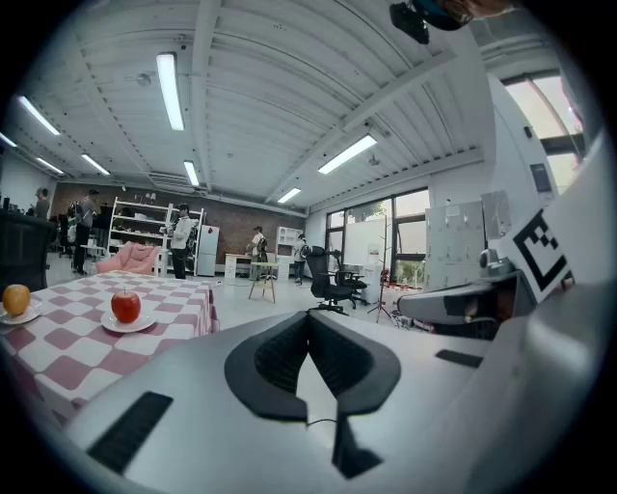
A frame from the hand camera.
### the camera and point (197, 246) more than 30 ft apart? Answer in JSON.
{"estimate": false}

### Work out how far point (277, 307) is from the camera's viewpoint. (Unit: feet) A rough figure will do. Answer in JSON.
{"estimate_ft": 8}

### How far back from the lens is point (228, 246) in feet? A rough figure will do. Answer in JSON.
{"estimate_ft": 14}

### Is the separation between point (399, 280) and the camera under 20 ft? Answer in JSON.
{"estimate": true}

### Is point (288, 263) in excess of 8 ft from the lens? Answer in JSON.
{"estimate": true}

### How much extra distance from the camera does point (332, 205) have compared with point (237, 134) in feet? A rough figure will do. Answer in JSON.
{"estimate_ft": 9}

